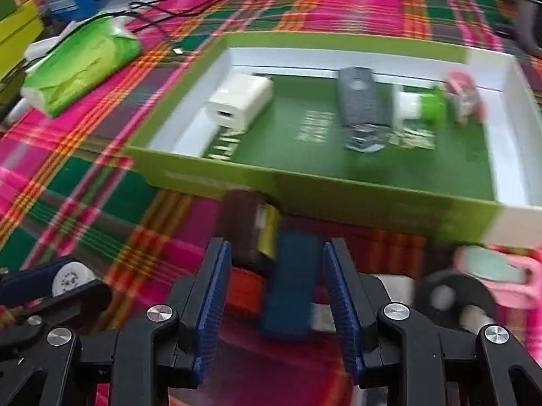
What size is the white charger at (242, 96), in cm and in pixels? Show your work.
Physical span ≈ 4.5 cm
Edges: (219, 125), (258, 76)
Span in the image = √((258 - 219)² + (125 - 76)²) = 63 px
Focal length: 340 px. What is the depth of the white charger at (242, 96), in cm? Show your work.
Distance from the camera = focal length × physical span / span in the image = 340 × 4.5 / 63 = 24.3 cm
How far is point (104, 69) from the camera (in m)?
0.320
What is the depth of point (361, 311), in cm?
7.8
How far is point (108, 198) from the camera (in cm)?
21.2
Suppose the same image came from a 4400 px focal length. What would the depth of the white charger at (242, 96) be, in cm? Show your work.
Distance from the camera = focal length × physical span / span in the image = 4400 × 4.5 / 63 = 314.3 cm
